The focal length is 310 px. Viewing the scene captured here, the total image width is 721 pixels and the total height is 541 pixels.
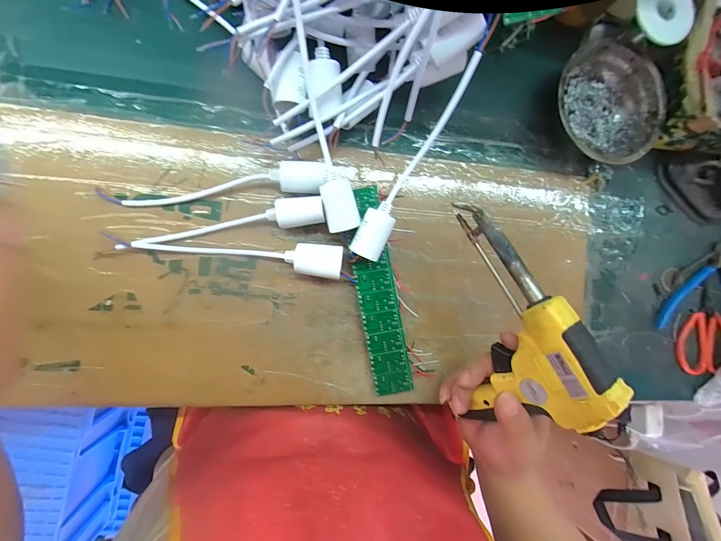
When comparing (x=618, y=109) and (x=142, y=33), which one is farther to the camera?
(x=618, y=109)

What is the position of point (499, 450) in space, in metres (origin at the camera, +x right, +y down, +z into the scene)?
(0.117, 0.152, 0.266)

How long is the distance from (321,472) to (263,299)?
0.520 ft

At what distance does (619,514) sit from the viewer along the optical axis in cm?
70.7

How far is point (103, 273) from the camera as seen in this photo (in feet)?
0.930

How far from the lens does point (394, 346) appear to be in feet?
1.026

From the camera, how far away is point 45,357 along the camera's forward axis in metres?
0.270

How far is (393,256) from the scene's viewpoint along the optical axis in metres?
0.329

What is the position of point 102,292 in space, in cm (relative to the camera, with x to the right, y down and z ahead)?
(-23.3, 2.0, 28.3)

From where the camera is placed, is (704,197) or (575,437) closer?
(704,197)

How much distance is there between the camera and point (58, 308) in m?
0.272

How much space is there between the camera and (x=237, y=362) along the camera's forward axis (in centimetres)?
30.2

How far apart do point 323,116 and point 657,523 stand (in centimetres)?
100.6

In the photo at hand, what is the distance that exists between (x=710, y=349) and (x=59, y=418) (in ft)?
3.111

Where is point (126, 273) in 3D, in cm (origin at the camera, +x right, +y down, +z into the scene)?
(-21.4, 0.3, 28.7)

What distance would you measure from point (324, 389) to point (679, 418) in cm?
57.3

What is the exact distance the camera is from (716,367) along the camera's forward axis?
1.245ft

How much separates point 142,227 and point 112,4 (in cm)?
20.5

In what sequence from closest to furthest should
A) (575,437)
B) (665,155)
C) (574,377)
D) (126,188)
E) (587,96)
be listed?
(574,377) → (126,188) → (587,96) → (665,155) → (575,437)

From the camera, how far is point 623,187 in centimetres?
37.5

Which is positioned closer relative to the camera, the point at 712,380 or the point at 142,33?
the point at 142,33

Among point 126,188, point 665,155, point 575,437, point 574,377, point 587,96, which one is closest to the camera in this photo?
point 574,377

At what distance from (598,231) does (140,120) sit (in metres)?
0.494
